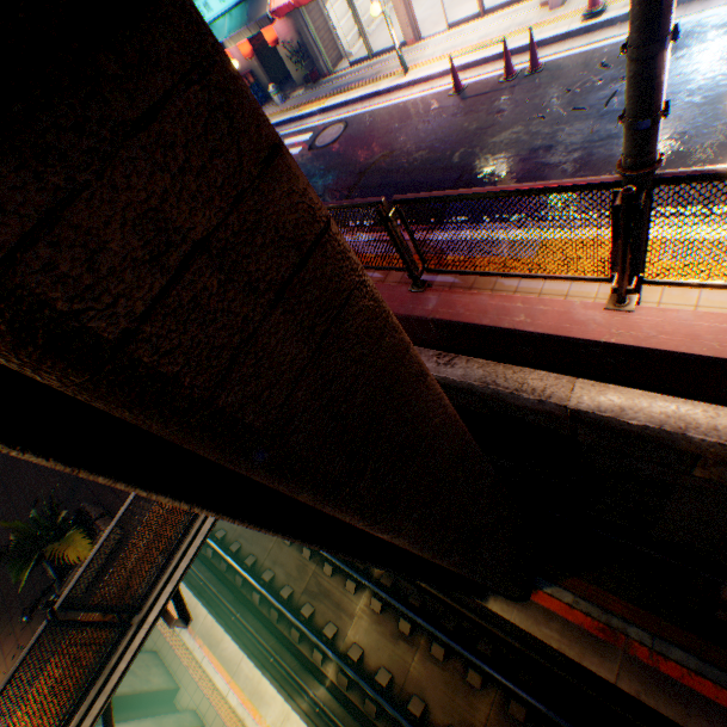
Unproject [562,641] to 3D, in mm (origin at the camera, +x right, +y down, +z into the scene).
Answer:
(4143, 5794, 7938)

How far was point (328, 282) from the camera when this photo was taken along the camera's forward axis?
2050 millimetres

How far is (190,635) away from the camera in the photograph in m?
11.9

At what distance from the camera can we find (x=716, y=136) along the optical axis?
576cm

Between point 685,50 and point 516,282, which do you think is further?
point 685,50

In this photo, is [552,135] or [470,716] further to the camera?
[470,716]

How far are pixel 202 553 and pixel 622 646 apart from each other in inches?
551

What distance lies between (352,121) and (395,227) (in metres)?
9.90

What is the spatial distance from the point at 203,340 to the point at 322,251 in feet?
2.55

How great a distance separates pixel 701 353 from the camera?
322cm

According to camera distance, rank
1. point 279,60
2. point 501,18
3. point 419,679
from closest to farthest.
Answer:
point 419,679 → point 501,18 → point 279,60

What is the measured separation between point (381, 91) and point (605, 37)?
20.3ft

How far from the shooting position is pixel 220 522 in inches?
603

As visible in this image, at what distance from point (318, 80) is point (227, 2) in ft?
12.7

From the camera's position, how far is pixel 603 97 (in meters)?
7.39

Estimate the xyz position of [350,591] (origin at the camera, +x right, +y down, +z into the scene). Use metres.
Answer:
(-0.41, 6.97, 11.59)

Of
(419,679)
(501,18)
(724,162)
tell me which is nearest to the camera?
(724,162)

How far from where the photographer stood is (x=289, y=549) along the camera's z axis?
13.3 m

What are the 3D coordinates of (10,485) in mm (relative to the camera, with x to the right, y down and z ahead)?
(-8709, 3001, 9270)

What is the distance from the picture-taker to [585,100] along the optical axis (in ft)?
24.9

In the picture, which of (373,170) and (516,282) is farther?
(373,170)

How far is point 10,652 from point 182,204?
29.3 feet

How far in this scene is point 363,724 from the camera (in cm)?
981
